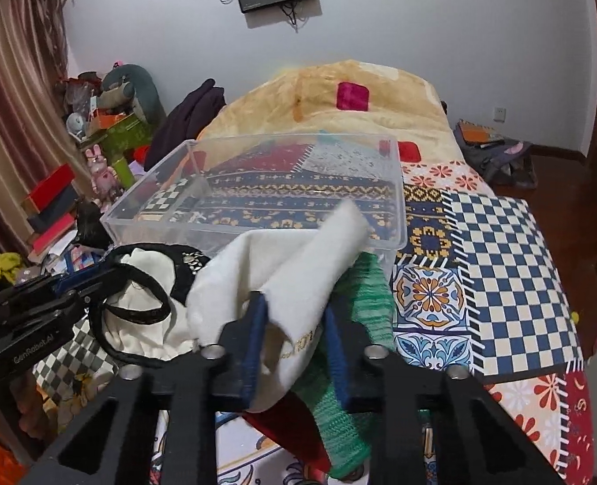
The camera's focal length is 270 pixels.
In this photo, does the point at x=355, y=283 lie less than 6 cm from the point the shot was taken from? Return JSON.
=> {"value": false}
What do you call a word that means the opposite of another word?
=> It is called an antonym.
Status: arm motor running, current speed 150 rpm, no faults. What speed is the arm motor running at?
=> 150 rpm
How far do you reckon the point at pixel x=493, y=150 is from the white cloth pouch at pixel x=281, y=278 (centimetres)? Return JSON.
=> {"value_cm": 138.4}
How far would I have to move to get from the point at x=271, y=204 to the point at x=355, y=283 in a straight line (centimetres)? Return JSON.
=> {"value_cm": 20.6}
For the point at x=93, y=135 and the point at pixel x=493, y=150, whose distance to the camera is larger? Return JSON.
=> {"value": "point at x=93, y=135"}
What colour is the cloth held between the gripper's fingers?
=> The cloth is white.
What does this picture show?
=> A black gripper holds a piece of fabric over a bed with a patterned cover, with a clear plastic bin on the bed and a cluttered pile of things to the left.
